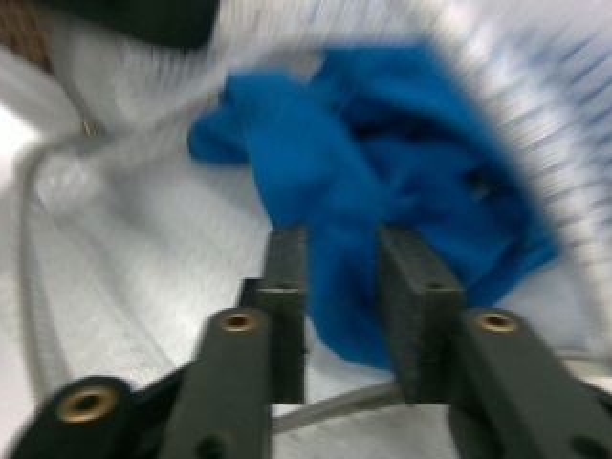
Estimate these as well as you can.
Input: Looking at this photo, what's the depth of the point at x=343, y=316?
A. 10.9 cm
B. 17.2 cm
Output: A
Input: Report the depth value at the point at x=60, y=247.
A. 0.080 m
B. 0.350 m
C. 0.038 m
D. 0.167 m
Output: D
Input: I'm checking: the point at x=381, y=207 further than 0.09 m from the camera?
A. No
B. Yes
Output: B
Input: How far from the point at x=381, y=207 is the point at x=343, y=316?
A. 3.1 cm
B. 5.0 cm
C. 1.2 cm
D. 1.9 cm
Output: A
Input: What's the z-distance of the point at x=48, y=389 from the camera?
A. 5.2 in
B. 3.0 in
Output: A
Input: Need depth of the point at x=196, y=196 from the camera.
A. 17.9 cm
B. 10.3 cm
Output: A
